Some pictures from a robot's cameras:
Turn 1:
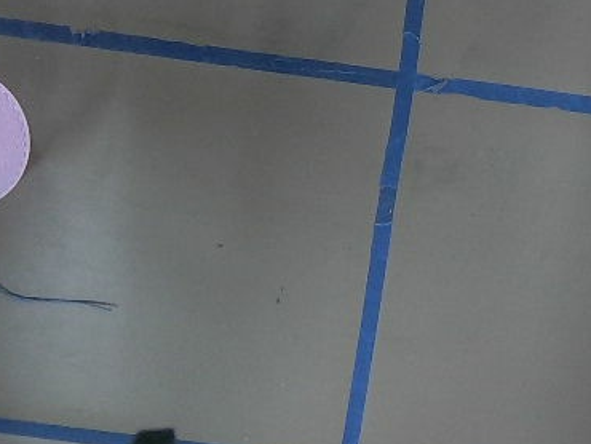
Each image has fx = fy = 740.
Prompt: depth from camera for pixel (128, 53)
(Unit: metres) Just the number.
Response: 0.425

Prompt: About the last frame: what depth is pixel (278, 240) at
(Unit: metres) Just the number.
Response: 0.445

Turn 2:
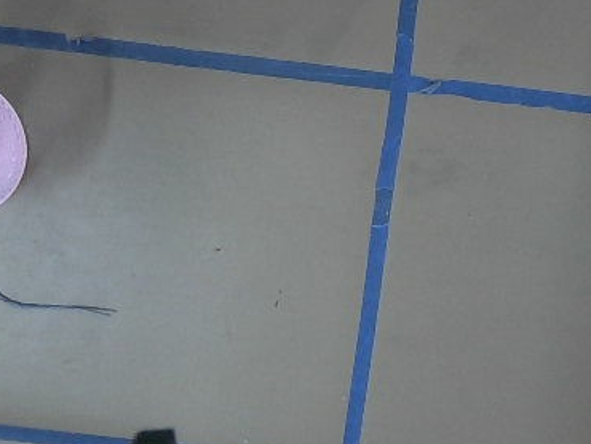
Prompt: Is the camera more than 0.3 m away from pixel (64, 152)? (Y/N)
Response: Y

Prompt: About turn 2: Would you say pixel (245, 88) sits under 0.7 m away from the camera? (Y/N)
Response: Y

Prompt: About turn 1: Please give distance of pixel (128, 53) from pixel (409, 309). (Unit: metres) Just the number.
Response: 0.223

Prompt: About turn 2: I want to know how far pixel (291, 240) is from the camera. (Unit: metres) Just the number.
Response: 0.446

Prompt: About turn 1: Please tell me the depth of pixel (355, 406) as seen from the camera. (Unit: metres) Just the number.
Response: 0.465

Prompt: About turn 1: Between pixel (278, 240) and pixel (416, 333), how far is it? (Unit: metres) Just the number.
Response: 0.101

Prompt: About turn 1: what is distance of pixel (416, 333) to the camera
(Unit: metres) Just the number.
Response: 0.453

